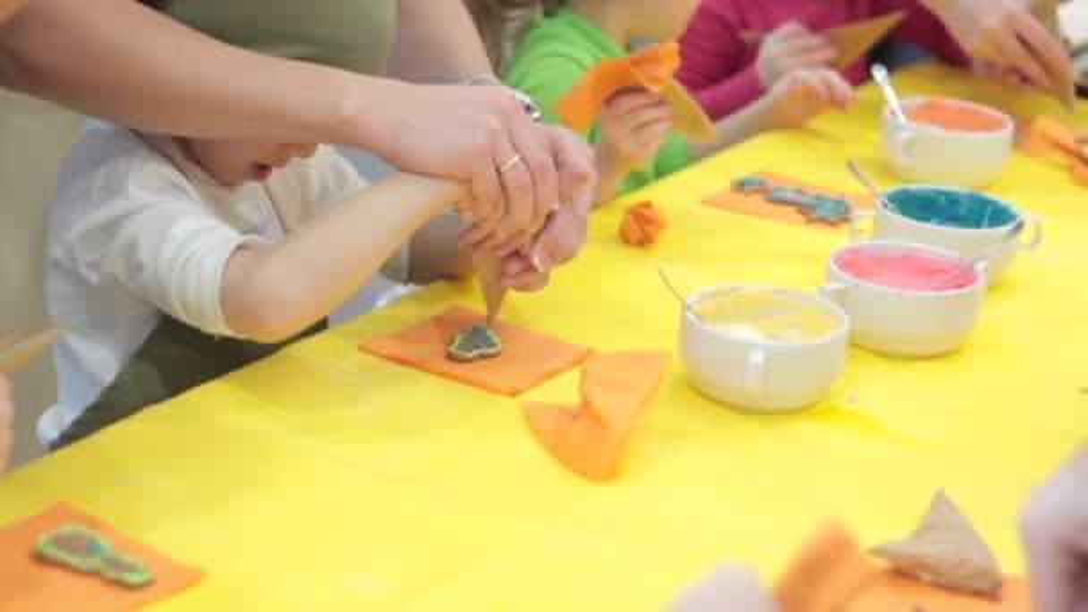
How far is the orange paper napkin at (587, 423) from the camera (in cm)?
96.3
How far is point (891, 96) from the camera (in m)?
1.593
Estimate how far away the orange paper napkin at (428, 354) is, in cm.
107.4
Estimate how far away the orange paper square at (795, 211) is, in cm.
144.9
